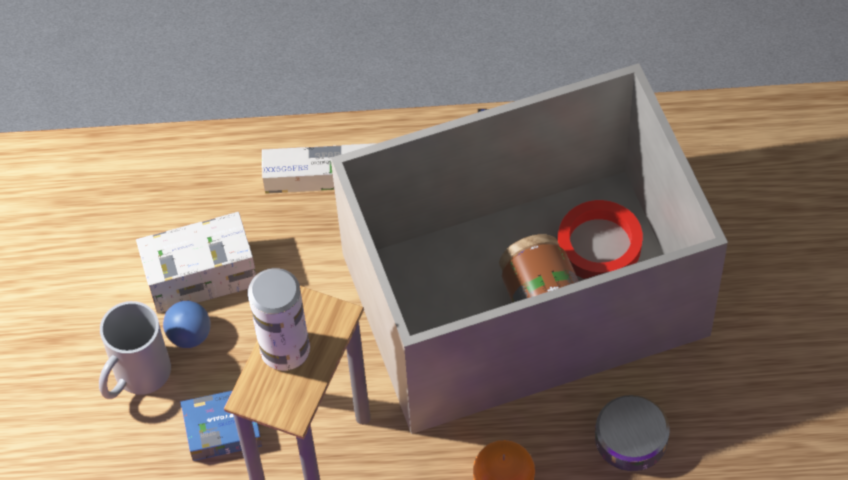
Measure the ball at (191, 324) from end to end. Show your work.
Physical size: about 5.6 cm
Edges: (163, 324), (210, 324)
Apparent size = 210 - 163 = 47 px
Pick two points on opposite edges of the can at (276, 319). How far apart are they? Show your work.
Physical size: about 5.1 cm
Edges: (255, 324), (304, 314)
Apparent size = sqrt((304 - 255)^2 + (324 - 314)^2) = 50 px
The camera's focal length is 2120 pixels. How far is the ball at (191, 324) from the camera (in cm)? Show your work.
Depth = focal length * physical size / apparent size = 2120 * 5.6 / 47 = 252.6 cm
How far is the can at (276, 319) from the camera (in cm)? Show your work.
Depth = focal length * physical size / apparent size = 2120 * 5.1 / 50 = 216.2 cm
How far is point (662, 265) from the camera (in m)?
2.343
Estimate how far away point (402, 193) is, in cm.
252.1
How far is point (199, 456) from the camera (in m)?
2.468
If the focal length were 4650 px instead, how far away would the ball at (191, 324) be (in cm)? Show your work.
Depth = focal length * physical size / apparent size = 4650 * 5.6 / 47 = 554.0 cm
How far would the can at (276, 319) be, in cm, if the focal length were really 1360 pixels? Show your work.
Depth = focal length * physical size / apparent size = 1360 * 5.1 / 50 = 138.7 cm
